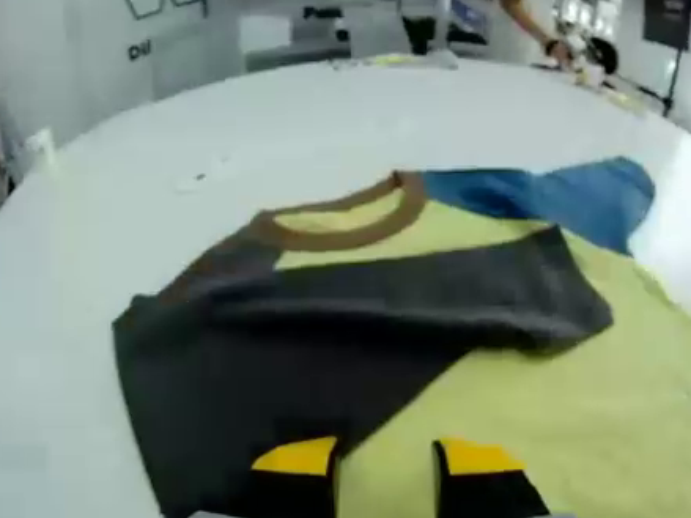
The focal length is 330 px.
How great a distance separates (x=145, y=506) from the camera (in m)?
0.093

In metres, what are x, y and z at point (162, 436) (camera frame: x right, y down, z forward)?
(-0.082, 0.073, 0.114)

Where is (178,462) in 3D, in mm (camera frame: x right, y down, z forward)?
(-72, 80, 107)

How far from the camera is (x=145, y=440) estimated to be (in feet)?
0.365

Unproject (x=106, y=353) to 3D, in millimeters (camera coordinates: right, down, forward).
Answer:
(-135, 47, 146)

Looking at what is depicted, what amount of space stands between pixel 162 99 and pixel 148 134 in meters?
0.292

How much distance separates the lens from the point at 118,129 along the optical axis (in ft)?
1.406

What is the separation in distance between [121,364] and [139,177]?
0.820ft

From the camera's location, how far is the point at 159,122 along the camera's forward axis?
482 mm

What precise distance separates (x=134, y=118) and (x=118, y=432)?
1.882ft

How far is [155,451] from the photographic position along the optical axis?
0.108 meters

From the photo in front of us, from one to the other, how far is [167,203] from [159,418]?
0.215 metres

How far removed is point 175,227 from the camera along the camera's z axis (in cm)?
25.2

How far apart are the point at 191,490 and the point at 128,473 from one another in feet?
0.119

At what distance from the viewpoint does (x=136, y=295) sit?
0.177 m

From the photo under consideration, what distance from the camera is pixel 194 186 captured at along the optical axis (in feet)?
1.029

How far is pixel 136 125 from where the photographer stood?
0.455 metres
